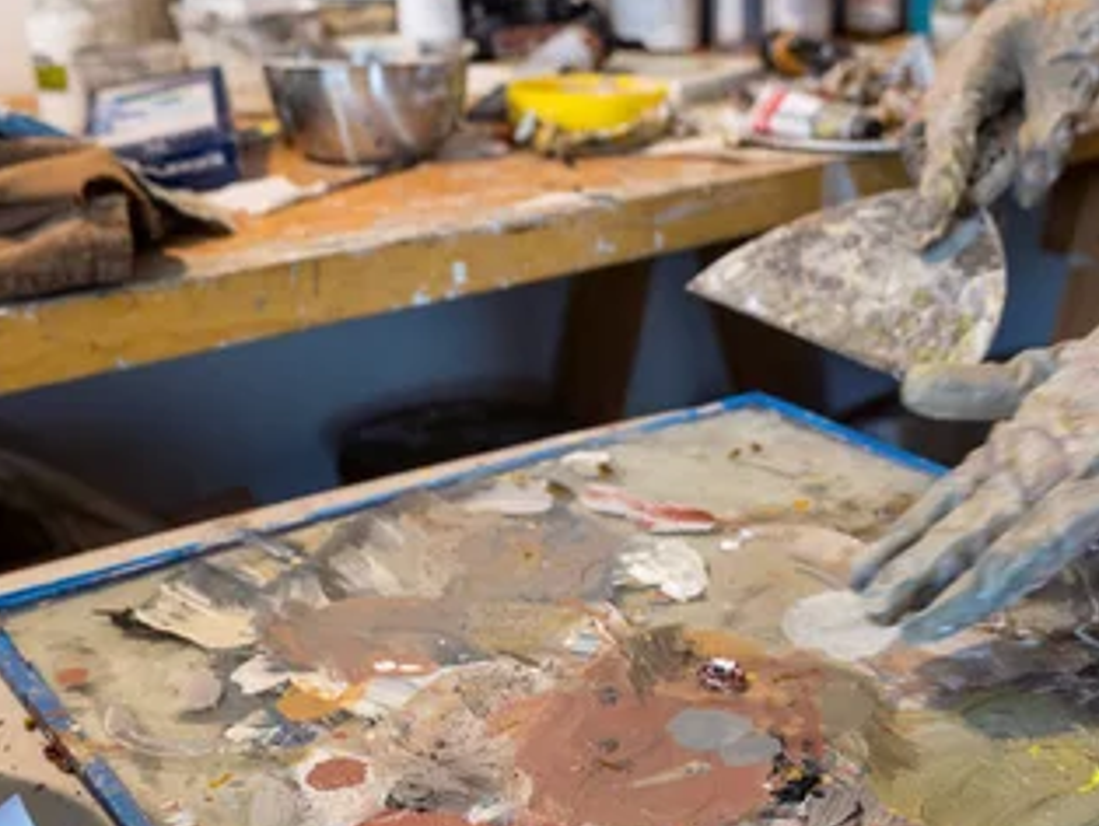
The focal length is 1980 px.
How much distance lies between the paper scrap at <271, 194> and point <607, 540>, point to point? ~46.1 cm.
What's the distance from my viewpoint to the paper scrap at <271, 194>? ~129.3 cm.
distance from camera to point <953, 694>? ~84.8 cm.
